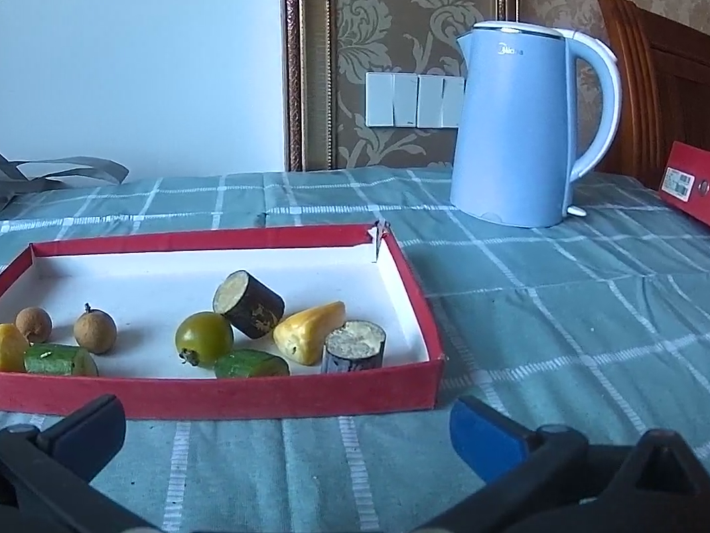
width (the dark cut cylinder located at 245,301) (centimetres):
4.4
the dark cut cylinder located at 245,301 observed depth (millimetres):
304
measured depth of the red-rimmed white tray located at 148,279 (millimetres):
398
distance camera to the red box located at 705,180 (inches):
18.8
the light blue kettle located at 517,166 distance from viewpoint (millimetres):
499
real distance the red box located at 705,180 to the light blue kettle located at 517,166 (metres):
0.307
